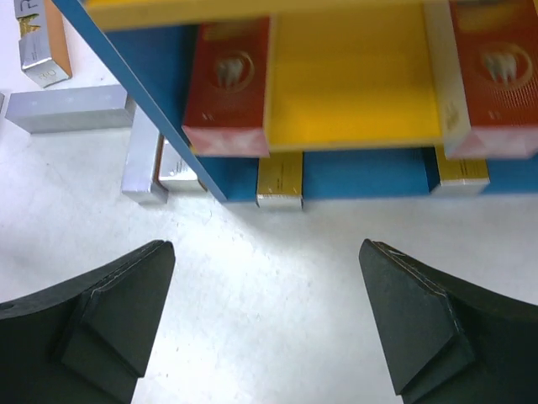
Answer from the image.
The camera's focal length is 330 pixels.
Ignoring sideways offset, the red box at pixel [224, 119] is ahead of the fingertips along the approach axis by 102mm.
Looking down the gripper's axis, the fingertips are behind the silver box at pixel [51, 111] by 278mm.
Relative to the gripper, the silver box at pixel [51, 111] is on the left.
